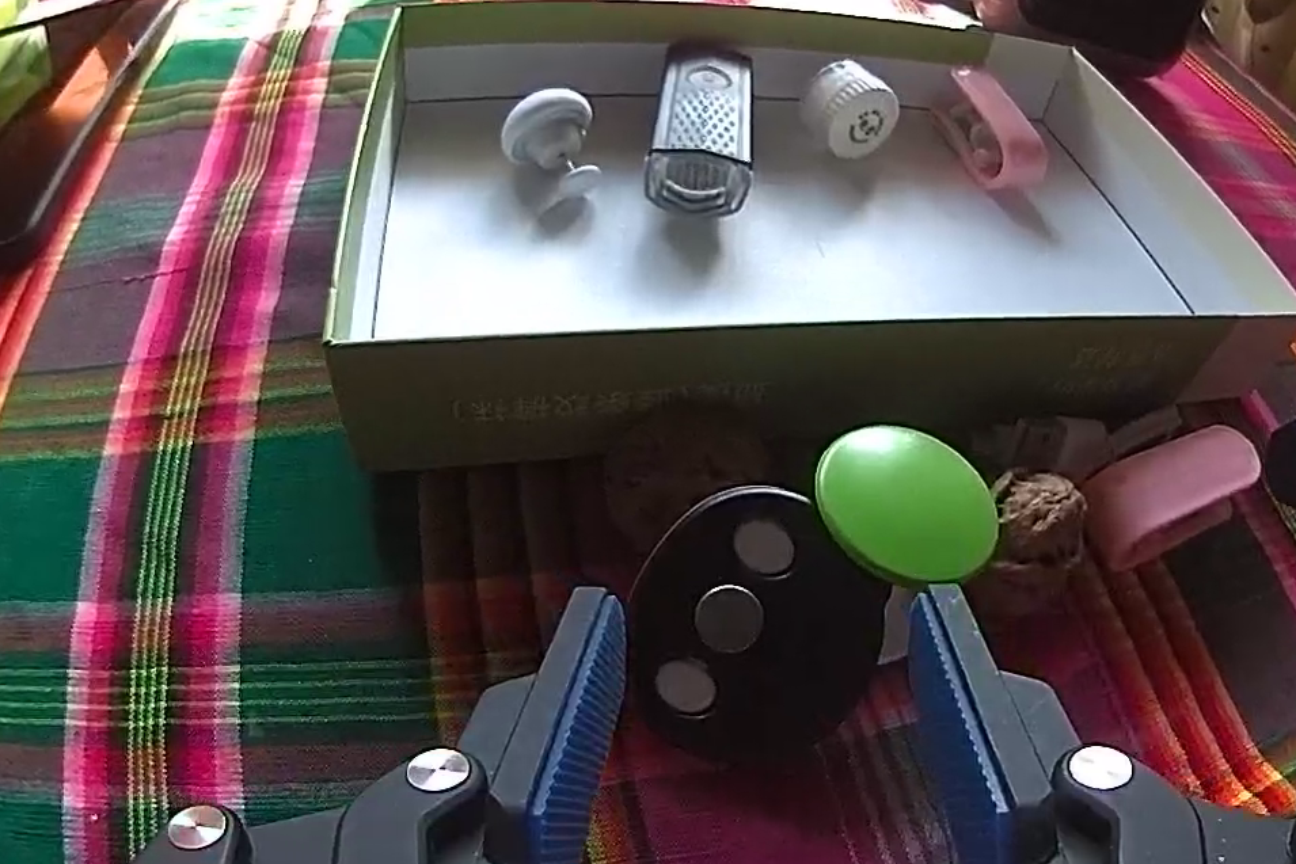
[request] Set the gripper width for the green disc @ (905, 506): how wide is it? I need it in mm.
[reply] The green disc @ (905, 506): about 33 millimeters.
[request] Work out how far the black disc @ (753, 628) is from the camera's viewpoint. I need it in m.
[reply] 0.125 meters, roughly.
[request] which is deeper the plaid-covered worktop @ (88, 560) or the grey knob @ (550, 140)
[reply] I think the grey knob.
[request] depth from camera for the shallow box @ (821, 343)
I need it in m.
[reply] It's 0.153 meters away.
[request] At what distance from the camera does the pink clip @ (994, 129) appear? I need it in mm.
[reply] The camera is 249 millimeters from the pink clip @ (994, 129).
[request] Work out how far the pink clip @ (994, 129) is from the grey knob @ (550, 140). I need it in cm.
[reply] Close to 13.6 centimeters.
